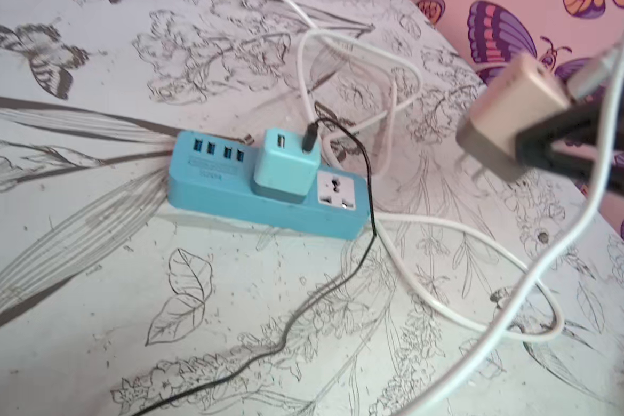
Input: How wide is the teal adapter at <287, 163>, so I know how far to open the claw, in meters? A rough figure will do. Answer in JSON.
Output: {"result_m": 0.04}
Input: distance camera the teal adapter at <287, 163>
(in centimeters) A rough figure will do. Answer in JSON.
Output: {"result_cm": 25}
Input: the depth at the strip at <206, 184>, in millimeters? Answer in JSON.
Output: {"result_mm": 259}
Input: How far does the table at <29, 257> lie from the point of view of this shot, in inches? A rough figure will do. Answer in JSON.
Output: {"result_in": 9}
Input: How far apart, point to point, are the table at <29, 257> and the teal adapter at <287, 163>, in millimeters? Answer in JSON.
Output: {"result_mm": 165}
